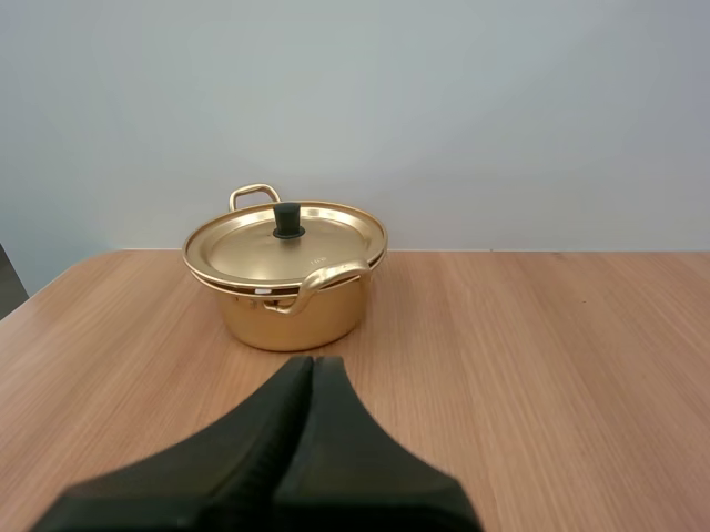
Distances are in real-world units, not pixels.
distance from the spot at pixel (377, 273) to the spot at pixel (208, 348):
18.8cm.
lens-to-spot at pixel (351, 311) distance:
34.8cm.
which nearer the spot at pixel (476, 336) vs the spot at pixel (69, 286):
The spot at pixel (476, 336).
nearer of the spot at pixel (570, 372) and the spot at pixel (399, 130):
The spot at pixel (570, 372).
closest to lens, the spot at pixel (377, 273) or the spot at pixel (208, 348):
The spot at pixel (208, 348).
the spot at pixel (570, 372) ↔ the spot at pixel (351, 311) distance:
17.3cm.
